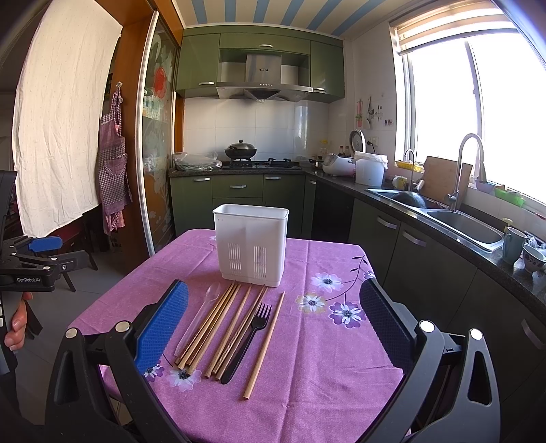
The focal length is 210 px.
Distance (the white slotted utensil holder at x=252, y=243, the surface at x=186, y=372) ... 25.9cm.
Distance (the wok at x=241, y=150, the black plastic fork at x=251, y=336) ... 185.4cm.
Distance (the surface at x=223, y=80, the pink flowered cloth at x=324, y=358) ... 255.4cm.
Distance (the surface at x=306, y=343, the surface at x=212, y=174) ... 173.1cm.
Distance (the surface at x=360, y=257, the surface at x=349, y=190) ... 68.4cm.
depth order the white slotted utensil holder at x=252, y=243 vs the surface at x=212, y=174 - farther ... The surface at x=212, y=174.
